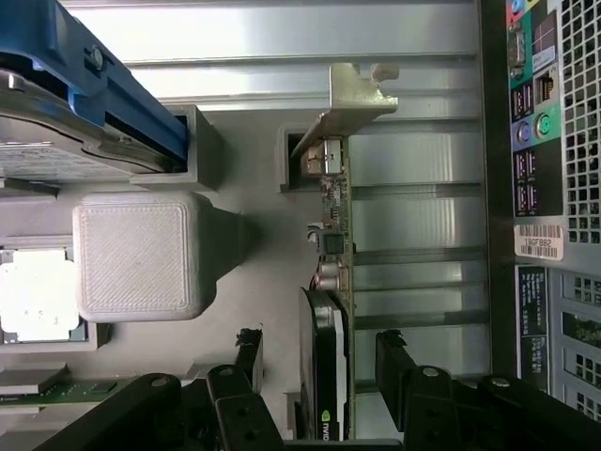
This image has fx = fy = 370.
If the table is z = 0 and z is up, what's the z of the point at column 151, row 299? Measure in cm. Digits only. 14.3
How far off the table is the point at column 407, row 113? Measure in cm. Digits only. 0.0
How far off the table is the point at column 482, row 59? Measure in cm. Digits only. 1.9
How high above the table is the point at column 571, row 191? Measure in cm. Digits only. 5.9
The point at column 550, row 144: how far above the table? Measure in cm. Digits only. 4.8
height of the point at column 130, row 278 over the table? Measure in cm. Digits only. 14.3
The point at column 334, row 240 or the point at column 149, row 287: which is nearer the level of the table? point at column 334, row 240
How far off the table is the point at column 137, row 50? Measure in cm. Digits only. 0.0
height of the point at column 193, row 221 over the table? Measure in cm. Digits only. 14.1
